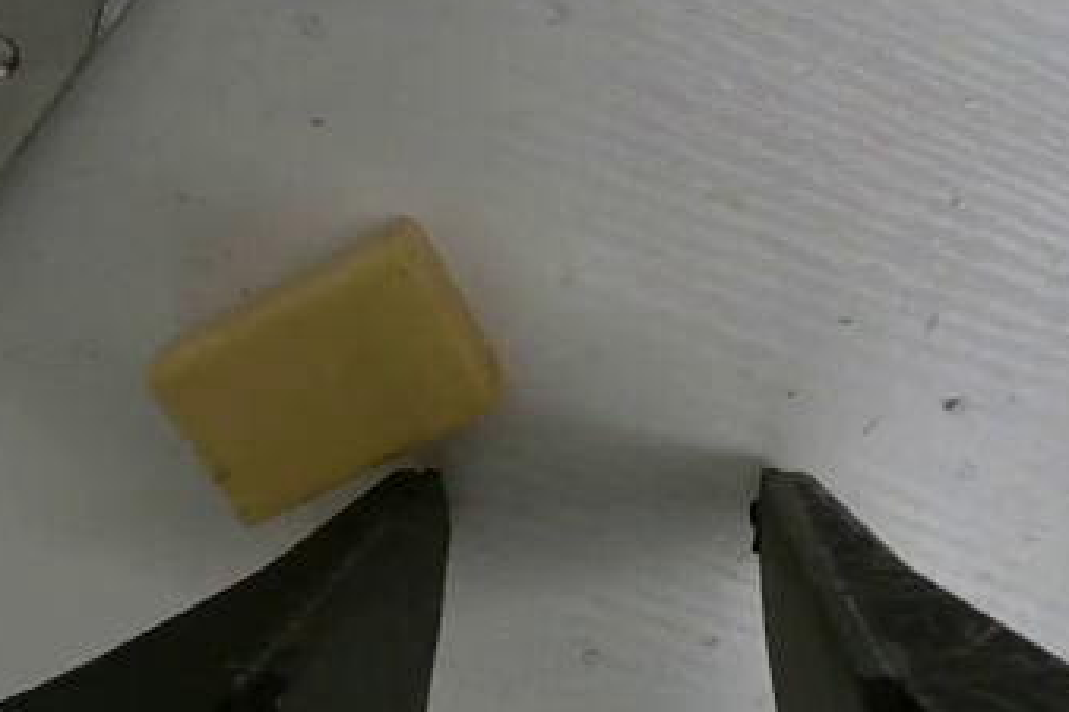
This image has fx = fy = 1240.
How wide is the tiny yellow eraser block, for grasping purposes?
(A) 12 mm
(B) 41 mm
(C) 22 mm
C
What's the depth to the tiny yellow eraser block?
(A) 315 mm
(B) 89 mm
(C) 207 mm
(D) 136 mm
D
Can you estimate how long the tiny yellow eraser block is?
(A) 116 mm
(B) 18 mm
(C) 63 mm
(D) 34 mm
D
